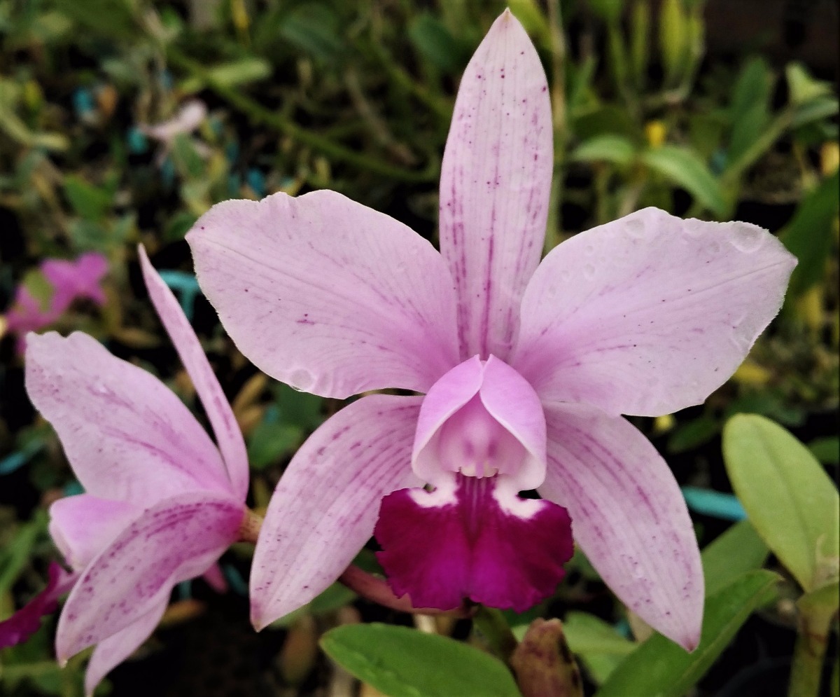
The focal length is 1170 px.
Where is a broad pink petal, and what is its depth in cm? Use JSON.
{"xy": [495, 187], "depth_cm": 19.4}
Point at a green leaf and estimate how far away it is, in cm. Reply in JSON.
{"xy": [416, 662], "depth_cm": 21.2}
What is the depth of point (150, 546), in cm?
19.1
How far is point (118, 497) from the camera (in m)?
0.213
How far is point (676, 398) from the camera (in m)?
0.188
